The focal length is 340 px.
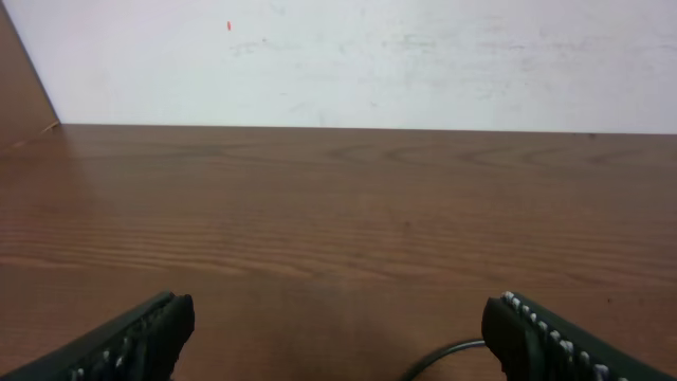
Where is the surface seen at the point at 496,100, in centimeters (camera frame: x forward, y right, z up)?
(56.9, 25.9, 15.1)

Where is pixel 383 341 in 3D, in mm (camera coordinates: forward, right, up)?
(264, 33, -116)

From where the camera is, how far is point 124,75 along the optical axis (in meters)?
0.577

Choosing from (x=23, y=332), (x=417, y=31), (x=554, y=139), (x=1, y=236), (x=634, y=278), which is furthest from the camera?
(x=554, y=139)

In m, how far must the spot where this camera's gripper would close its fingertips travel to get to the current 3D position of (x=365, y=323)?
0.198

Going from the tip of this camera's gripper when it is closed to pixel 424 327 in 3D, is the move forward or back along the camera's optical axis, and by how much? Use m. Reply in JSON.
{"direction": "forward", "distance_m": 0.179}

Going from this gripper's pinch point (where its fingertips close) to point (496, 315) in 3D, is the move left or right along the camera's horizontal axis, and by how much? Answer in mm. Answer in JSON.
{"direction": "right", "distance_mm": 44}

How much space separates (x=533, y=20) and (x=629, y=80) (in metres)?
0.195

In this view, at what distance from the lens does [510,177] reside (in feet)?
1.537

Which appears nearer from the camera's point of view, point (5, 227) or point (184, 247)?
point (184, 247)

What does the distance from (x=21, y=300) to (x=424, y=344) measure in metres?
0.345

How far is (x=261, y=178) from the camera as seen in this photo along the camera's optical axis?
46.7 cm

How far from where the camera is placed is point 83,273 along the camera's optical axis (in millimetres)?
322

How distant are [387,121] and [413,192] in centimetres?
20.0

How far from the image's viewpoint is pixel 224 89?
581mm

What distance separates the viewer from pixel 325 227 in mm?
380

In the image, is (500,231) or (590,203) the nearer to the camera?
(500,231)

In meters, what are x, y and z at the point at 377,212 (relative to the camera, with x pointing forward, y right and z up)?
(0.402, 0.042, -0.025)

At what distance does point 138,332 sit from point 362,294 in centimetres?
24.3

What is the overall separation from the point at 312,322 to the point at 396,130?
15.86 inches

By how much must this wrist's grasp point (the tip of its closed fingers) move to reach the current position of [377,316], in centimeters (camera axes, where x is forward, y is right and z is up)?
(18.8, 3.1, -7.0)

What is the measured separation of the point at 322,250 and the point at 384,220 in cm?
8.3

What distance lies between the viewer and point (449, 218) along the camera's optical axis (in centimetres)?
39.2

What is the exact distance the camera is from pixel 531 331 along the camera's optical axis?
7.7 cm

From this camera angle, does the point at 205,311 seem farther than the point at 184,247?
No

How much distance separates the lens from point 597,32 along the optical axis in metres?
0.511

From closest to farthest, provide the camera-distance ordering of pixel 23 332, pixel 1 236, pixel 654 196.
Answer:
pixel 23 332 → pixel 1 236 → pixel 654 196
